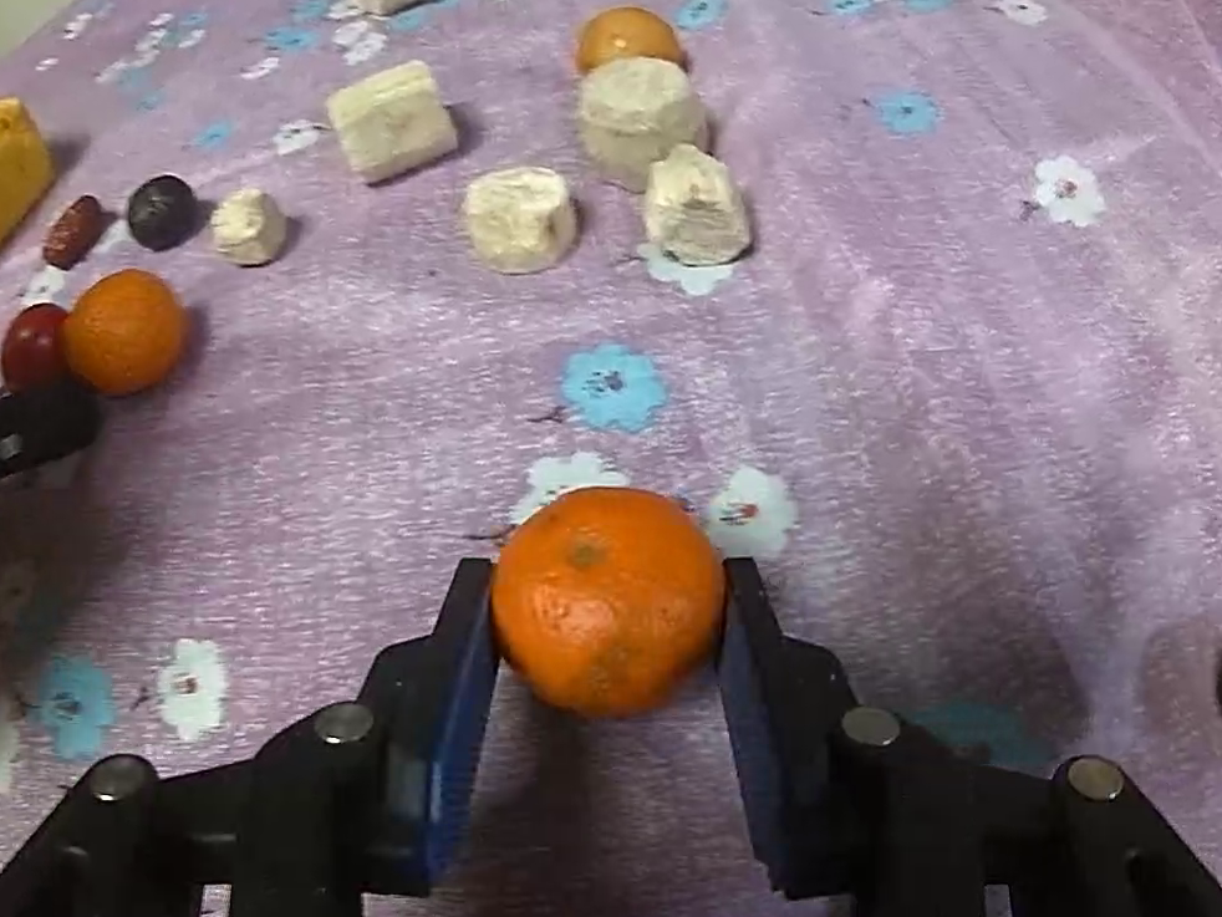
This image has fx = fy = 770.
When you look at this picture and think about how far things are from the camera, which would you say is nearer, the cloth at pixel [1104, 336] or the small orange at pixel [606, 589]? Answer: The small orange.
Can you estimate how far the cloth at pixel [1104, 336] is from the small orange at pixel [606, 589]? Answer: About 12.7 cm.
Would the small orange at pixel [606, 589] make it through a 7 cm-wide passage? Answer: Yes.
